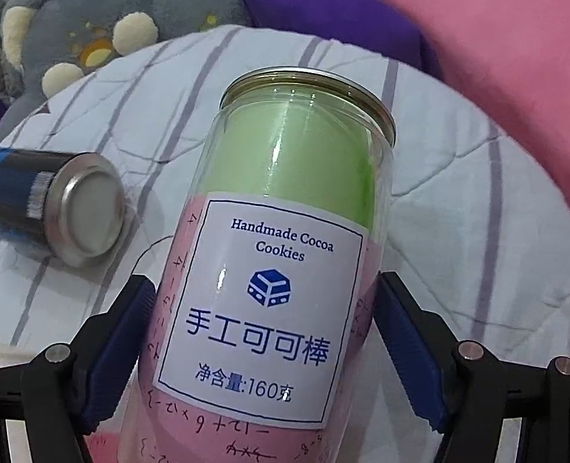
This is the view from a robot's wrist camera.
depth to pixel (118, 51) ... 58.2 centimeters
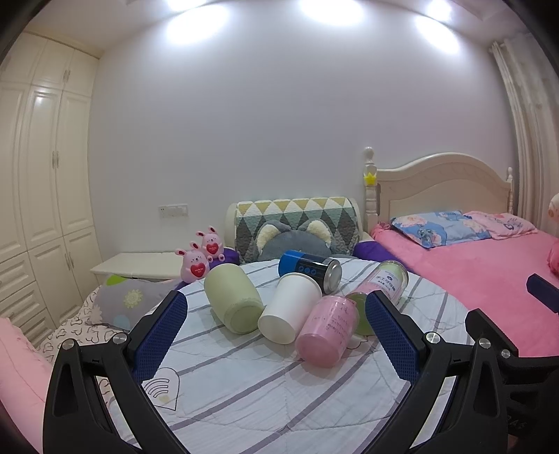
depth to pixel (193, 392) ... 16.9 centimeters
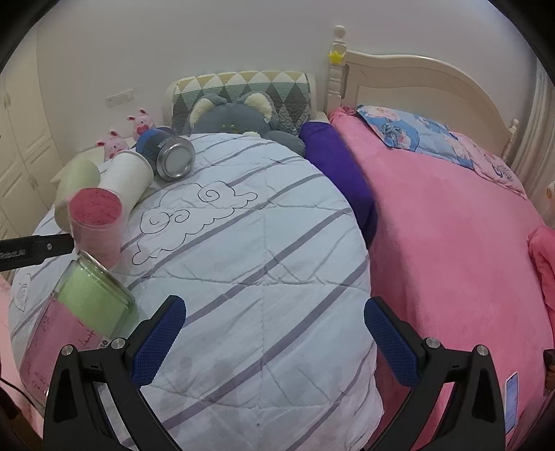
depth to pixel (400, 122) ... 77.4 centimeters
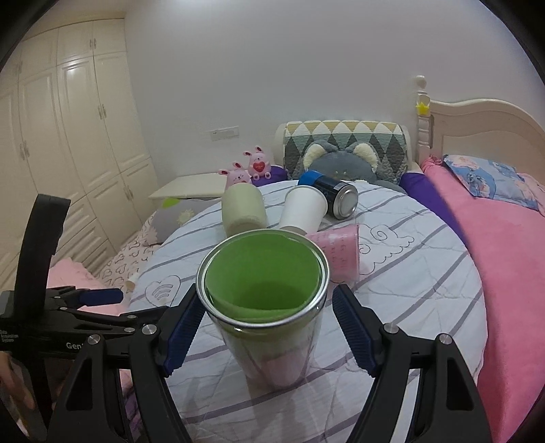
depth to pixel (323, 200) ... 31.9 centimeters
